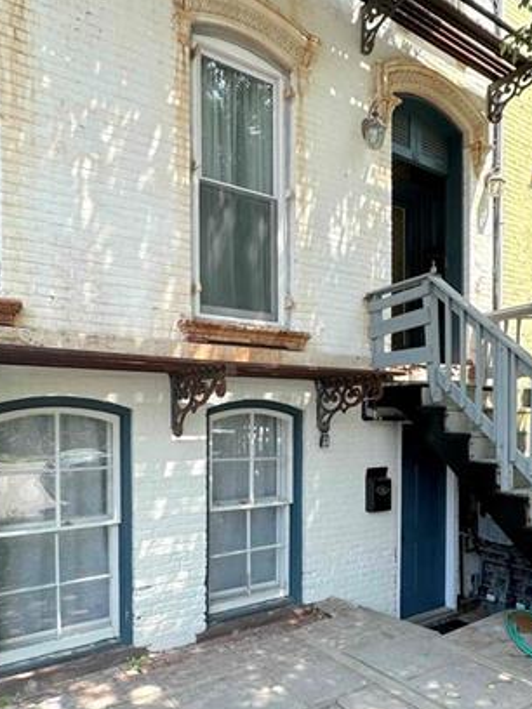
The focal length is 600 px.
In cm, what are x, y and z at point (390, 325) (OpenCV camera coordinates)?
(120, -24, 572)

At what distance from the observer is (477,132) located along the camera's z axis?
7161 mm

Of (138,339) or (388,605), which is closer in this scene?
(138,339)

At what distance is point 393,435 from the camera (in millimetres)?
6086

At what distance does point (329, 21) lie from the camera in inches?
234

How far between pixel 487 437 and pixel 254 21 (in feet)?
12.9

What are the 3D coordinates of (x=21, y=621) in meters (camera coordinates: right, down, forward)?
(-1.68, 1.86, 4.06)

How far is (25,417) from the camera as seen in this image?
422 cm

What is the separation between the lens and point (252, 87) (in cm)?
547

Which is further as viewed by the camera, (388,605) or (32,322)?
(388,605)

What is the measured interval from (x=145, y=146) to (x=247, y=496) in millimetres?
2855

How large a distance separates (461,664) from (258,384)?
8.89 feet

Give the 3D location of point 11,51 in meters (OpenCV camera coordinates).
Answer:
(-1.59, -1.88, 4.22)

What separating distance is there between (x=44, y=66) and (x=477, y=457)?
426 centimetres

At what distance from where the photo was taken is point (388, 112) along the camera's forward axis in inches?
247

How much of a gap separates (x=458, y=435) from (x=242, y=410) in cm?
188

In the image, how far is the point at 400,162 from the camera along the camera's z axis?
6965mm

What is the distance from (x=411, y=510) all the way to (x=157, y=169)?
413 centimetres

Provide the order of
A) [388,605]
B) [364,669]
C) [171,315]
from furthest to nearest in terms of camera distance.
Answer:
[388,605]
[171,315]
[364,669]

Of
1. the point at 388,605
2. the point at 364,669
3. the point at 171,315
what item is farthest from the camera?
the point at 388,605

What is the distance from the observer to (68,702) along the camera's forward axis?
3584mm

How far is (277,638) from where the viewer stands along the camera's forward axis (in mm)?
4537

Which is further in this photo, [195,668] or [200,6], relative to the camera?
[200,6]
